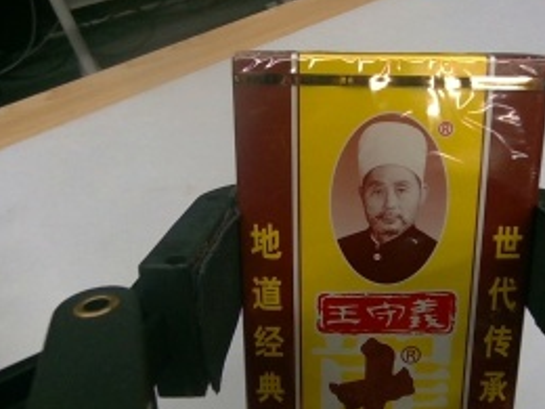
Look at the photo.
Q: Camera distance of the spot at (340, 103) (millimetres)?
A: 79 millimetres.
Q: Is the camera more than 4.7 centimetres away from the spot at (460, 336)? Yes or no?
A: Yes.
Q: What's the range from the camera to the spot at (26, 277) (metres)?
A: 0.267 metres.
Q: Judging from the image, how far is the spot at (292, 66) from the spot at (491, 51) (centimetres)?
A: 34.2 centimetres.
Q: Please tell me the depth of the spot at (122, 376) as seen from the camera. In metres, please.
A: 0.056 metres.
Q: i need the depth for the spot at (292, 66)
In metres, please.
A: 0.079 metres.
